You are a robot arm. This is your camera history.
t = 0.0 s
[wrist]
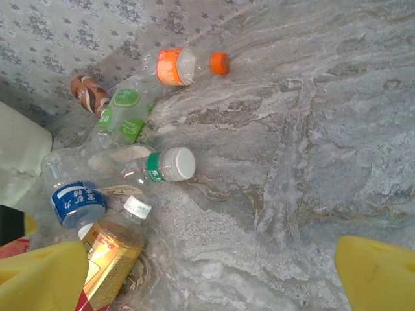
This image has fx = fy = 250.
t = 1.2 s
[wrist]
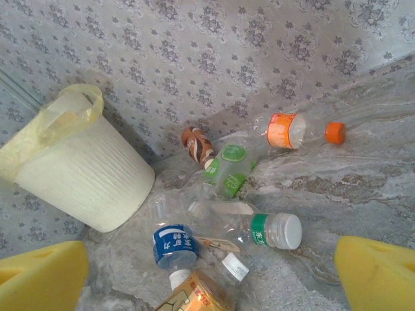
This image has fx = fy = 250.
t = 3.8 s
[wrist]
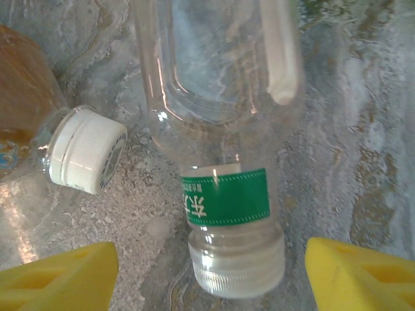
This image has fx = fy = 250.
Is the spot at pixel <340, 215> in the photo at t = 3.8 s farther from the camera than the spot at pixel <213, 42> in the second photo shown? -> no
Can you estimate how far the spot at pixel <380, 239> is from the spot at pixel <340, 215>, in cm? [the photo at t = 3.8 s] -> 3
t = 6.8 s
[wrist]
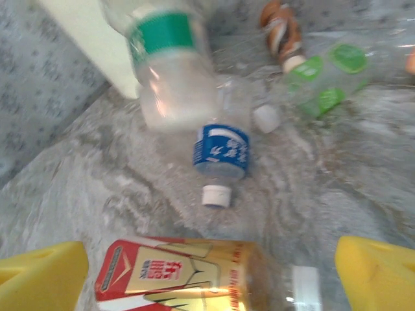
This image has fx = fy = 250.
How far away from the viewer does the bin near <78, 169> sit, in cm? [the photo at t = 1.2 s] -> 54
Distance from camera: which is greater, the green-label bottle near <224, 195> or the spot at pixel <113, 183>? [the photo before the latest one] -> spot at pixel <113, 183>
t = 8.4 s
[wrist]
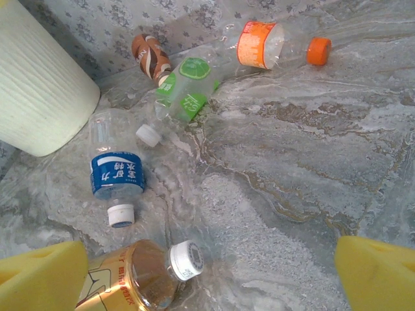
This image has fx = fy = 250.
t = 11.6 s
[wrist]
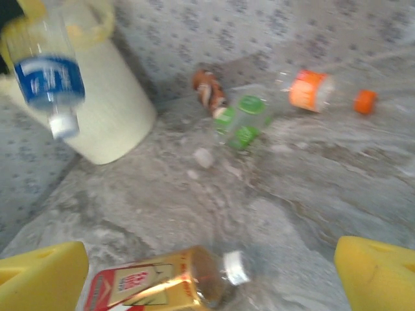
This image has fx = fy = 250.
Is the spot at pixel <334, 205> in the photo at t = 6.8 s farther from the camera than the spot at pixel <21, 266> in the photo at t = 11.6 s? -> yes
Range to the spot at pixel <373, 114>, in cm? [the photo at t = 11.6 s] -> 35
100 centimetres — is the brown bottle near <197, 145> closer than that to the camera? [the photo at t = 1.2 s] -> yes
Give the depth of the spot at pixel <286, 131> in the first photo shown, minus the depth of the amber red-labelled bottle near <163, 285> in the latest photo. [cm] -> 4
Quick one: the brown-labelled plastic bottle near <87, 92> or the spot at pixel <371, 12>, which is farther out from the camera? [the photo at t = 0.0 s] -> brown-labelled plastic bottle near <87, 92>
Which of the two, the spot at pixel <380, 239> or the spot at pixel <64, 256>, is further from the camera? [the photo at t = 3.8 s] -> spot at pixel <380, 239>
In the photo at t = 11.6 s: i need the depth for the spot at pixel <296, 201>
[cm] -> 31
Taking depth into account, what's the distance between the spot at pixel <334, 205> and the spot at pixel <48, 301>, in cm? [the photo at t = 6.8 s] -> 24
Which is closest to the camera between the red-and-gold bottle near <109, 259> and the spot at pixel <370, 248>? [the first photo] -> spot at pixel <370, 248>
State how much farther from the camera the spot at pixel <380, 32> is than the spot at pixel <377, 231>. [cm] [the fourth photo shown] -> 16
